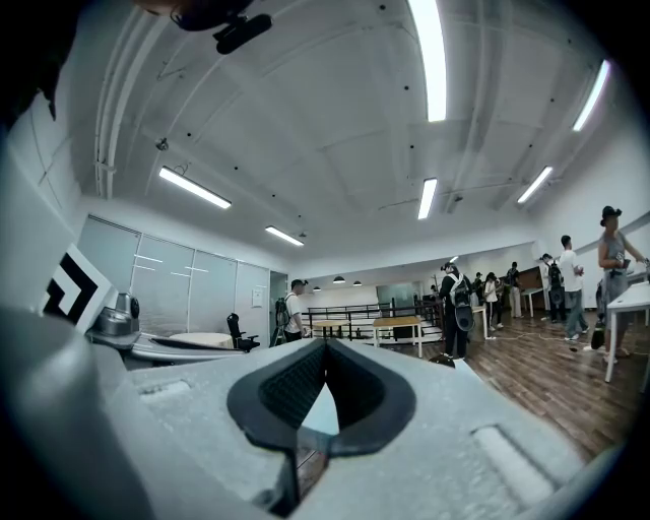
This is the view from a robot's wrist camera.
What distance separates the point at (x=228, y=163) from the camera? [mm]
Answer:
Approx. 2212 millimetres
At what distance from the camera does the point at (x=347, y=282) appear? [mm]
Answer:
Approx. 6507 millimetres
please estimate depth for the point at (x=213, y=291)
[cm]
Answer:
Approx. 283.1 centimetres
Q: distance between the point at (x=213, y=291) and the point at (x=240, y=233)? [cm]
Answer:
Approx. 164.7 centimetres
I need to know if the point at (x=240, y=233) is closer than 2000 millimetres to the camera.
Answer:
No
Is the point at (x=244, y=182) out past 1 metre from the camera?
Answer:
Yes
